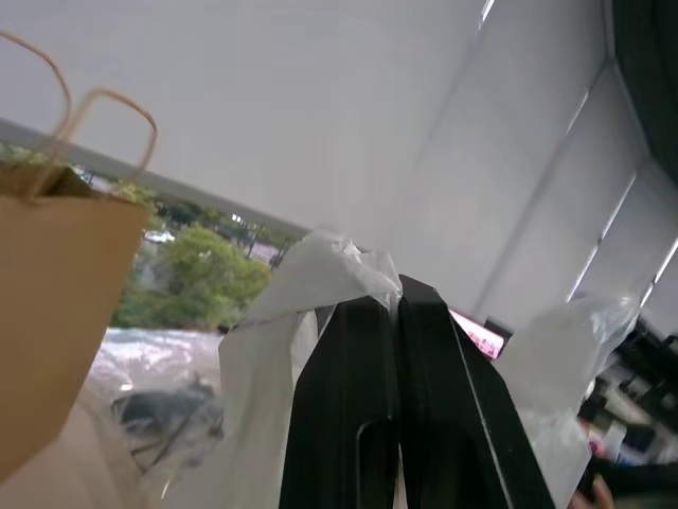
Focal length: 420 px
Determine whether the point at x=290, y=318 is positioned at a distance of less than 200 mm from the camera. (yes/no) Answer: Yes
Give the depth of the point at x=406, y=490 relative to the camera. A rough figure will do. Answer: 65 mm
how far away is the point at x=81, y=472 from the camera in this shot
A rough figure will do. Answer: 386 mm
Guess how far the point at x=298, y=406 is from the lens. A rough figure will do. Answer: 64 mm
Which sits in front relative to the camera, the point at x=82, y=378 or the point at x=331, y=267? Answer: The point at x=331, y=267
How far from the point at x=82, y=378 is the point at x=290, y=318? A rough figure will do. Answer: 390 mm
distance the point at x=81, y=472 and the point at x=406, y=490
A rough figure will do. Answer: 442 mm
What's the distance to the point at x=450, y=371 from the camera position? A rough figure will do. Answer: 64 mm
